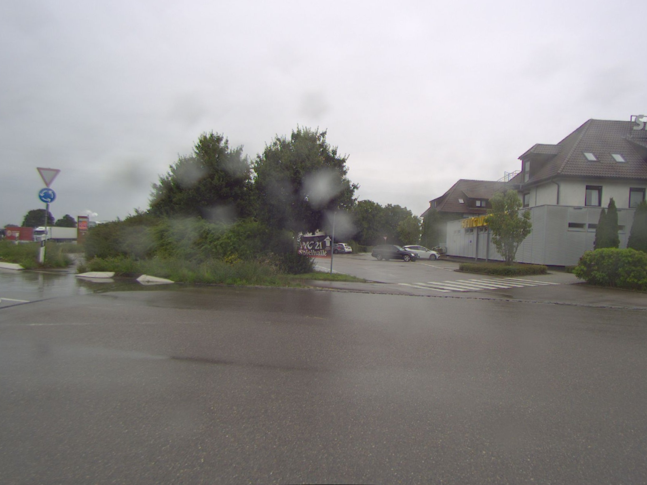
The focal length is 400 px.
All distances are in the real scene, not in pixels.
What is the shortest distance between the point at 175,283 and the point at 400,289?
7.32 metres

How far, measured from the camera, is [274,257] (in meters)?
17.5

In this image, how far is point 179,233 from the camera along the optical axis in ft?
62.1

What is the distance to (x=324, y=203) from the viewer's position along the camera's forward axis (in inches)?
643

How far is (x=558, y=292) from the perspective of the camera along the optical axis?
1280 centimetres

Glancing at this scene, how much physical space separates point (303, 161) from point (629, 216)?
18694 millimetres

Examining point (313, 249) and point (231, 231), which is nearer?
point (313, 249)

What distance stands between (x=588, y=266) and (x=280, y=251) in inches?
505

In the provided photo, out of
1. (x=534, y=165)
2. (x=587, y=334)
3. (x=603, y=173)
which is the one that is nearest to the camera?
(x=587, y=334)

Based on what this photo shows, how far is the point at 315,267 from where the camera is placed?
58.8 feet

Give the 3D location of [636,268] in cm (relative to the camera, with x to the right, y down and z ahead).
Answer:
(1163, 94, 1453)

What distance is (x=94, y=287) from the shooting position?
45.3 ft

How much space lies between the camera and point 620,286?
48.2 ft

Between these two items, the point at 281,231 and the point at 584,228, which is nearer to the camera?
the point at 281,231

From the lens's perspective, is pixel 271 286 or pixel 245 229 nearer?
pixel 271 286

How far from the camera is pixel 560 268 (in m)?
22.5

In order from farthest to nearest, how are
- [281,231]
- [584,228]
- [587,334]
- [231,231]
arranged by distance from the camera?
[584,228] → [281,231] → [231,231] → [587,334]

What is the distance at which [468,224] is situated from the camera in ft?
122

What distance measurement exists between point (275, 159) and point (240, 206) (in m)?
4.32

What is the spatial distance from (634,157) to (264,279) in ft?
103

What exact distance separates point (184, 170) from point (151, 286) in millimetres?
8352

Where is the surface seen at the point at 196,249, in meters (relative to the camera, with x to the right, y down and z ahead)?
(-5.70, 0.28, 17.95)

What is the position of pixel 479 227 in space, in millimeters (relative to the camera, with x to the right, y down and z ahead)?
(13682, -1273, 34667)
